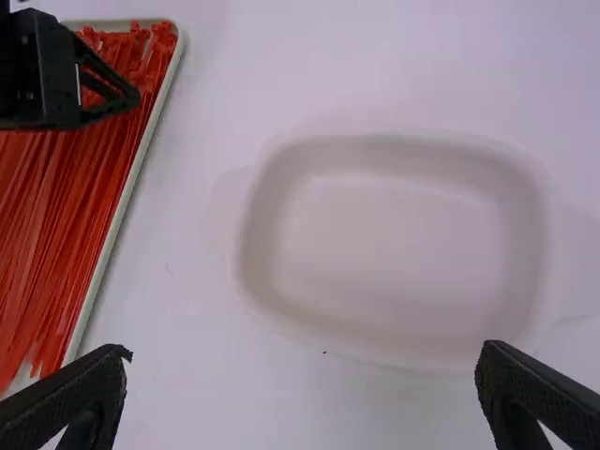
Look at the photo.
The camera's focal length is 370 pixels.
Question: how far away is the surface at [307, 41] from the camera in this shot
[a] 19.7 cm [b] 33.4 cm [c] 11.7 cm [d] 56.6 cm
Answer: b

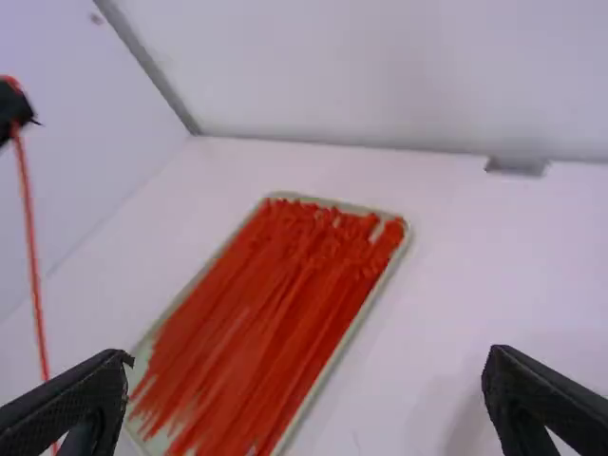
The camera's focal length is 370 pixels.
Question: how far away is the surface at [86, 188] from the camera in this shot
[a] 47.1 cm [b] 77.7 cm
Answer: b

